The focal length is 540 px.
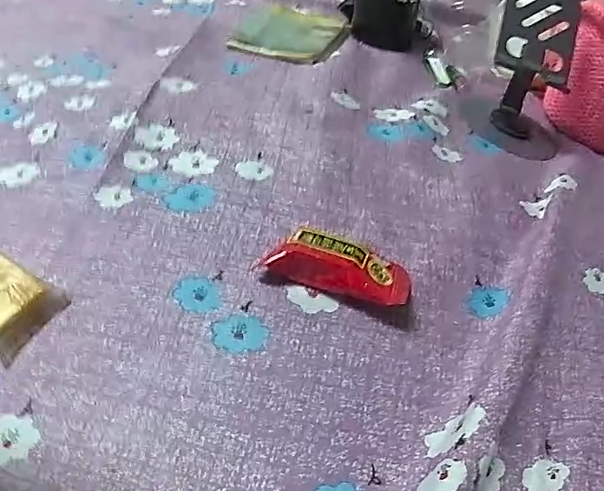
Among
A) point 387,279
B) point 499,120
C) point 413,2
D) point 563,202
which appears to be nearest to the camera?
point 387,279

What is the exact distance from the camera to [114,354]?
0.674 feet

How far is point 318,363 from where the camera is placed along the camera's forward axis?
0.22m

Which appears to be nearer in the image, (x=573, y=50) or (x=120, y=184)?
(x=120, y=184)

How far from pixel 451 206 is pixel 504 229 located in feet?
0.11

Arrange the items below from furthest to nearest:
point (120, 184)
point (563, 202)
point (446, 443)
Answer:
point (563, 202) > point (120, 184) > point (446, 443)

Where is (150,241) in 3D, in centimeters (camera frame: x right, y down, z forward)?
(-7.3, -0.3, 25.5)

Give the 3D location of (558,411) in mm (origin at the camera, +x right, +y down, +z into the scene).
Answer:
(117, 64, 212)

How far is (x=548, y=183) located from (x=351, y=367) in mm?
221

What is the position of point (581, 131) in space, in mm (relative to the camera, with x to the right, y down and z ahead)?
(230, -106, 393)

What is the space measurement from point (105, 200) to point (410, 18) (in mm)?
329

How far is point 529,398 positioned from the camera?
0.21 meters

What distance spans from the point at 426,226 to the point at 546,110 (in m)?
0.23

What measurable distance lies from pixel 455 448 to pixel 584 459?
68 millimetres

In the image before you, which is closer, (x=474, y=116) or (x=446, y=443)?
(x=446, y=443)

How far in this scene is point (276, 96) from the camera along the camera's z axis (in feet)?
1.21

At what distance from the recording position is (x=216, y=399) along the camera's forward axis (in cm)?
19.8

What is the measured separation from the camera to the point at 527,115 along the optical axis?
1.375ft

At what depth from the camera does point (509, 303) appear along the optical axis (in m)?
0.25

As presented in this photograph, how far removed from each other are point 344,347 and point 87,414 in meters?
0.11

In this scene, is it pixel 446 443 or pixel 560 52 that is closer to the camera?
pixel 446 443

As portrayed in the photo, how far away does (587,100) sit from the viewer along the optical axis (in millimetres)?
377

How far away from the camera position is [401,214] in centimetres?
29.4
